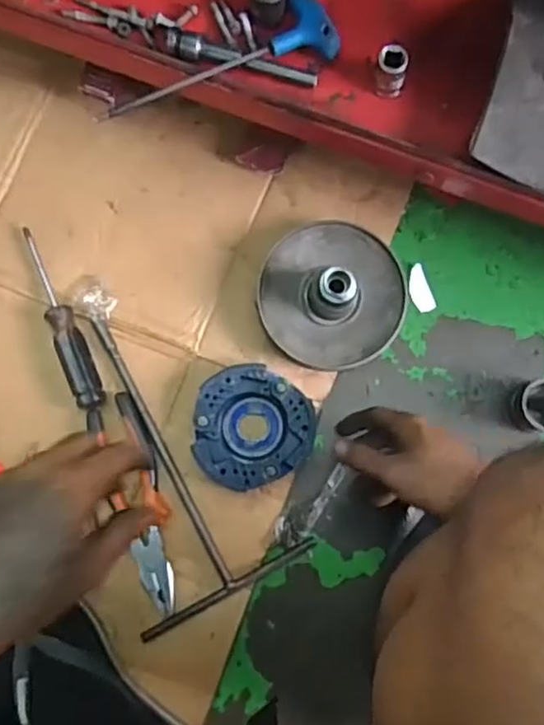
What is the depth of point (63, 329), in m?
0.610
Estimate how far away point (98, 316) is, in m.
0.610
